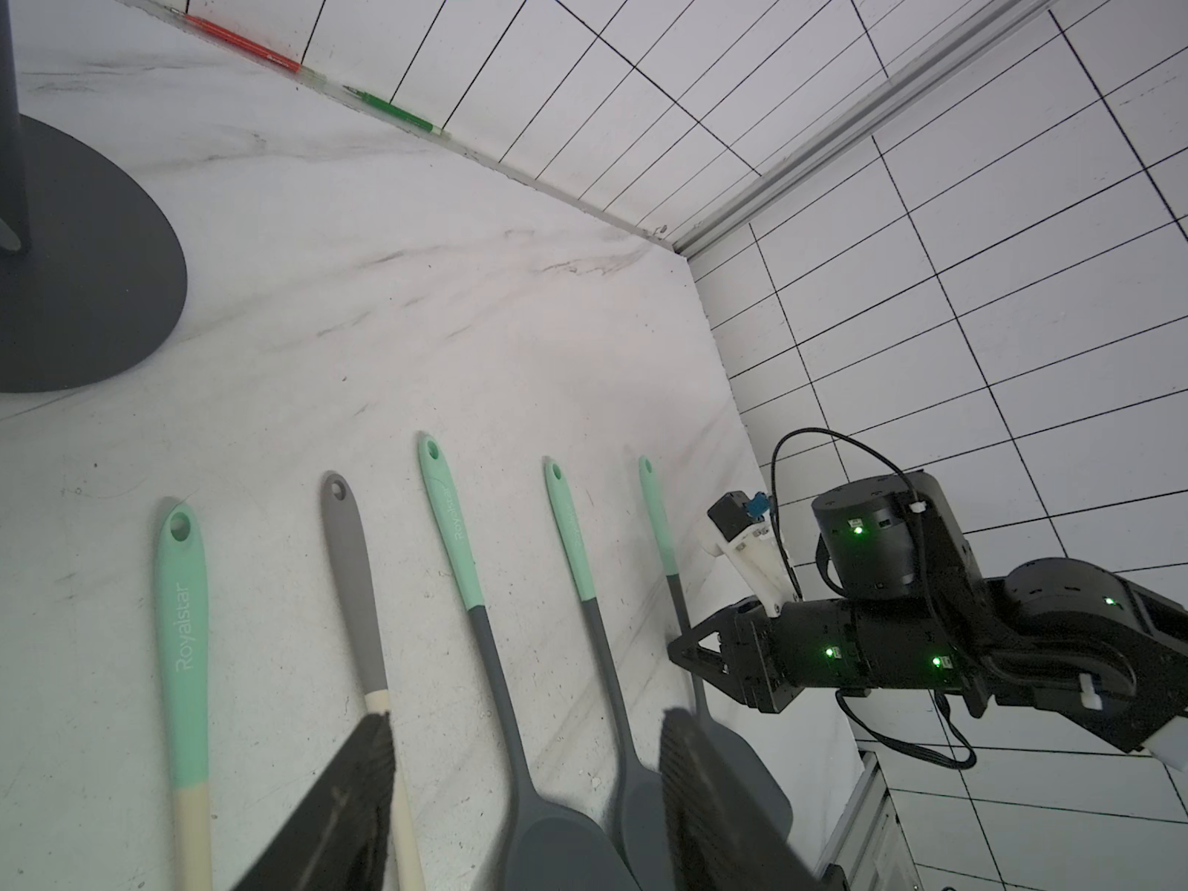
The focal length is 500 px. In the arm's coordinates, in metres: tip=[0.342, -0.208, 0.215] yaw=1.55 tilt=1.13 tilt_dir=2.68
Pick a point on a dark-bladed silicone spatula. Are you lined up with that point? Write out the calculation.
Dark-bladed silicone spatula: pixel (557, 852)
Spot straight below the gripper: (236, 734)
Gap right in the picture: about 0.190 m
Gap up in the picture: about -0.060 m
Picture right, in the arm's axes = (cos(yaw), sin(yaw)) = (cos(1.55), sin(1.55)) = (0.021, 1.000)
Picture up, in the arm's axes = (-sin(yaw), cos(yaw)) = (-1.000, 0.021)
Move = gap right * picture right + gap up * picture up = 0.190 * (0.021, 1.000) + (-0.060) * (-1.000, 0.021) = (0.064, 0.189) m
New position = tip + move = (0.342, -0.208) + (0.064, 0.189) = (0.406, -0.019) m
Distance to move = sqrt(0.064^2 + 0.189^2) = 0.200 m
Lined up (within 0.02 m)? 0.200 >= 0.02, so no
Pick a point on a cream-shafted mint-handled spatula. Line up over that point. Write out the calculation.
Cream-shafted mint-handled spatula: pixel (181, 573)
Spot straight below the gripper: (236, 734)
Gap right in the picture: about -0.039 m
Gap up in the picture: about 0.059 m
Picture right, in the arm's axes = (cos(yaw), sin(yaw)) = (cos(1.55), sin(1.55)) = (0.021, 1.000)
Picture up, in the arm's axes = (-sin(yaw), cos(yaw)) = (-1.000, 0.021)
Move = gap right * picture right + gap up * picture up = -0.039 * (0.021, 1.000) + 0.059 * (-1.000, 0.021) = (-0.060, -0.038) m
New position = tip + move = (0.342, -0.208) + (-0.060, -0.038) = (0.282, -0.246) m
Distance to move = sqrt((-0.060)^2 + (-0.038)^2) = 0.071 m
Lined up before moving (within 0.02 m)? 0.071 >= 0.02, so no
